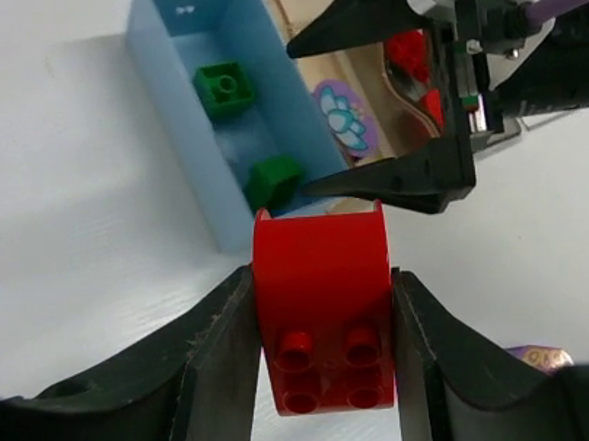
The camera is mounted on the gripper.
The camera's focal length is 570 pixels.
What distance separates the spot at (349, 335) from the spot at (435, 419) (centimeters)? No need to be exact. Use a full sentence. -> The straight-line distance between the spot at (349, 335) and the spot at (435, 419) is 7 centimeters.
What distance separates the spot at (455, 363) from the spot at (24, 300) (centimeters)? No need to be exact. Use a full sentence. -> The straight-line distance between the spot at (455, 363) and the spot at (24, 300) is 31 centimeters.
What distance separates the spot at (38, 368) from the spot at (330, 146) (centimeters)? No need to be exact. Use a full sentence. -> The straight-line distance between the spot at (38, 368) and the spot at (330, 146) is 21 centimeters.
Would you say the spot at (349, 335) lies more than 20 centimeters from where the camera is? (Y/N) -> N
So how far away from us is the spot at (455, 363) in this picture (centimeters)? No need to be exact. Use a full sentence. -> The distance between the lens and the spot at (455, 363) is 8 centimeters.
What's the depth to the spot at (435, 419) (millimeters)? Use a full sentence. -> In this image, the depth of the spot at (435, 419) is roughly 72 millimeters.
